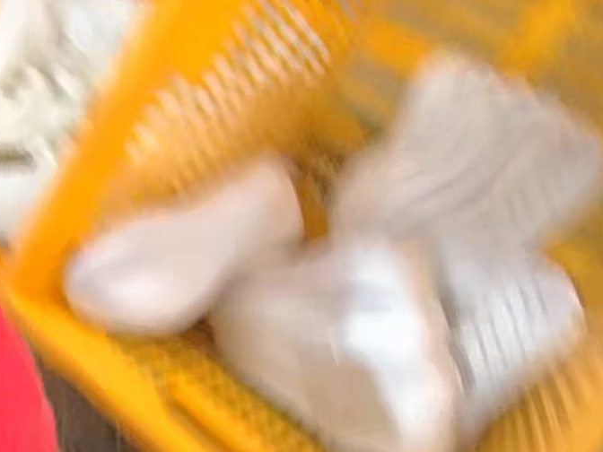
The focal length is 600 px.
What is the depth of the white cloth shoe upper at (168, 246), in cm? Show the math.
Endpoints: (70, 306), (299, 205)
True span ≈ 27.3 cm
Span in the image = √((299 - 70)² + (306 - 205)²) = 250 px
Depth = focal length × true span / span in the image = 600 × 27.3 / 250 = 65.5 cm
